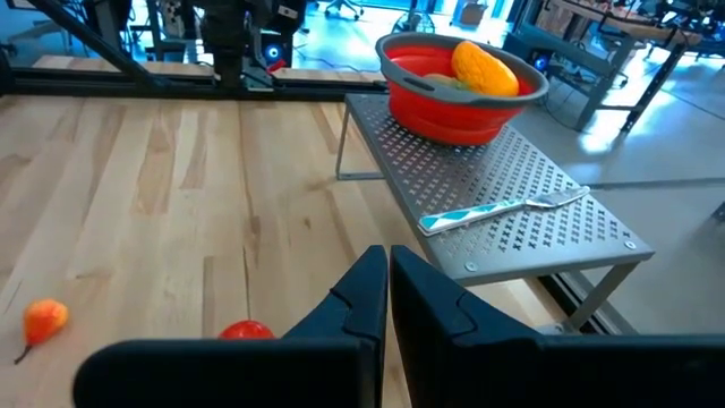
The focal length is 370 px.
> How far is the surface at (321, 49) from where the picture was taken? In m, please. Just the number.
3.582
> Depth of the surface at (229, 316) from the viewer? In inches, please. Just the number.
14.4
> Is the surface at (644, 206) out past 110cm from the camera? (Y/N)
Y
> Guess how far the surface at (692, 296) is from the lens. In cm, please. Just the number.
177.5
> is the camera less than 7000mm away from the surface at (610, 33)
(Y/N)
Y
